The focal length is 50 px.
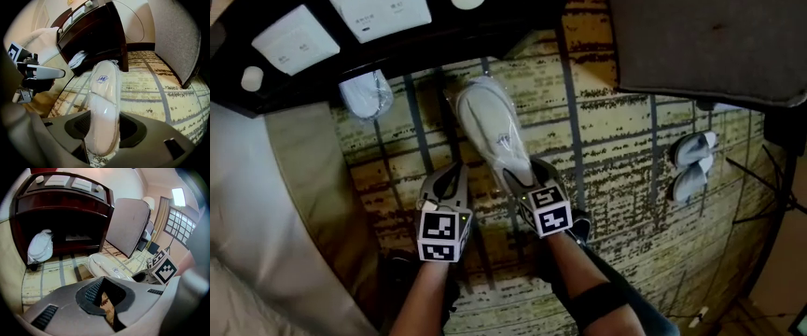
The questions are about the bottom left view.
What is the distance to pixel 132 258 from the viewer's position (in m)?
0.566

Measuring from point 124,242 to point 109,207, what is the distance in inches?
16.36

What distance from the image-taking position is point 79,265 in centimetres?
29.6

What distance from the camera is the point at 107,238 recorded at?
796mm

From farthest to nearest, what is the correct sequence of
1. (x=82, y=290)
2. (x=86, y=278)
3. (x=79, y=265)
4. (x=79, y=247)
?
(x=79, y=265), (x=79, y=247), (x=86, y=278), (x=82, y=290)

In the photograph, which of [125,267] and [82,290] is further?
[125,267]

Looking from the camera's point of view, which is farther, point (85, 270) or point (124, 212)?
point (124, 212)

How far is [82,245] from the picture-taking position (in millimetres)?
282

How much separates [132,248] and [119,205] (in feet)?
1.930

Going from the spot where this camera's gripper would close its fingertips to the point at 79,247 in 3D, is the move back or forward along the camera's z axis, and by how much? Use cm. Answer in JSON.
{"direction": "forward", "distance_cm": 15.7}

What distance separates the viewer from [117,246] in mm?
648

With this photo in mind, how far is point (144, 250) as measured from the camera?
1.102 metres

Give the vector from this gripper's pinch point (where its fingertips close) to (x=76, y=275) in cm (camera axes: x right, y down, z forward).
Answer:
(-15.7, 8.3, 12.4)

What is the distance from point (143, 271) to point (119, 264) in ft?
0.787

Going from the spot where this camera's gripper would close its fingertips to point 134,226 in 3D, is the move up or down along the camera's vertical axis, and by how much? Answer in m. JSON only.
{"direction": "up", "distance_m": 0.298}

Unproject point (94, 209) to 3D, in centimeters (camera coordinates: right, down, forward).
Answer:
(-4.5, -19.6, 19.4)

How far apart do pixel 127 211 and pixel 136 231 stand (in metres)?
0.269

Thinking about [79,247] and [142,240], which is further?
[142,240]

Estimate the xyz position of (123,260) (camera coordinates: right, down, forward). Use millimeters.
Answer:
(199, 101, 476)

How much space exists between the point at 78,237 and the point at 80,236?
2.1cm

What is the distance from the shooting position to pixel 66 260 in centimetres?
29.1

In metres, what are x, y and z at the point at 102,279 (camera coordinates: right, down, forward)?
(-0.003, 0.059, 0.094)

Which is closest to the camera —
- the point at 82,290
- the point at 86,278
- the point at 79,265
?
the point at 82,290

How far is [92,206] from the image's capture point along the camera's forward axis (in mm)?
182

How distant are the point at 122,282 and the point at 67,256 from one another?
1.275 ft

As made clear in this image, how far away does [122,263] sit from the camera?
43.2cm

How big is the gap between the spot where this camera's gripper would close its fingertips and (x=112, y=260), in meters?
0.329
